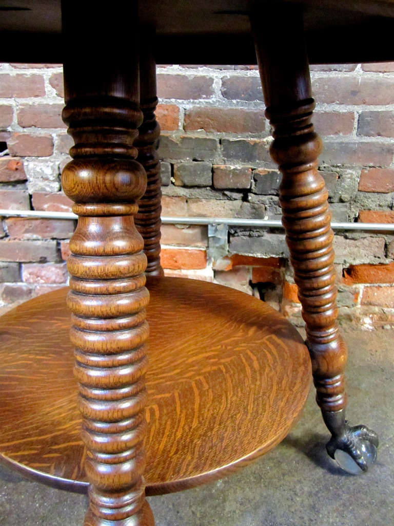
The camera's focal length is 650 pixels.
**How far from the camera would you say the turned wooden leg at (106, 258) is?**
It's 74cm away.

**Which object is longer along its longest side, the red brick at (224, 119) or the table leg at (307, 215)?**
Probably the table leg.

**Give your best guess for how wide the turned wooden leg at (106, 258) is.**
Probably around 8cm.

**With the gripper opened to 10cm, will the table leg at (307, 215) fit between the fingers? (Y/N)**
Y

